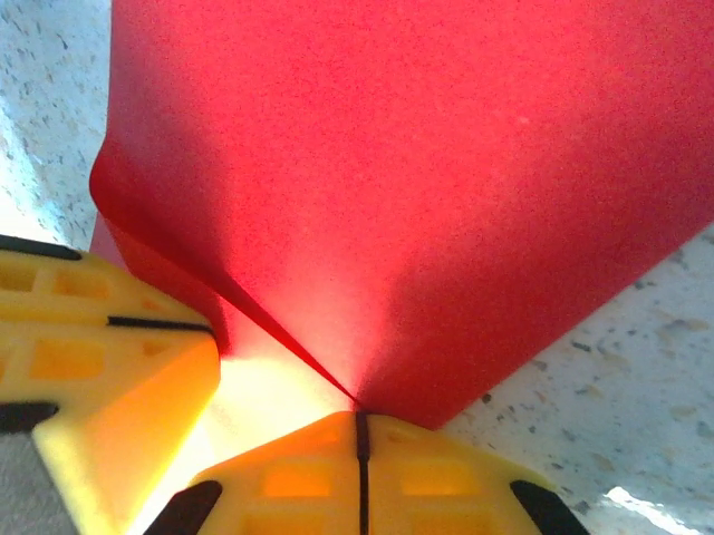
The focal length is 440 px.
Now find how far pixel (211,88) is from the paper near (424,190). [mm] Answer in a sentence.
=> Measured in 3D, the distance from the paper near (424,190) to pixel (211,88) is 42 mm.
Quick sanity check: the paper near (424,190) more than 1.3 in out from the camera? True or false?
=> true
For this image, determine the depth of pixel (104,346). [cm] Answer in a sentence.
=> Relative to the camera, pixel (104,346) sits at a depth of 7.7 cm.
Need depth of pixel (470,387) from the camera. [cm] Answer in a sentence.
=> In camera coordinates, pixel (470,387) has a depth of 7.2 cm.
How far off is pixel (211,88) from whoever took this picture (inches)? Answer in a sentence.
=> From where the picture was taken, pixel (211,88) is about 2.9 in away.
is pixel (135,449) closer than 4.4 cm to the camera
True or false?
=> false
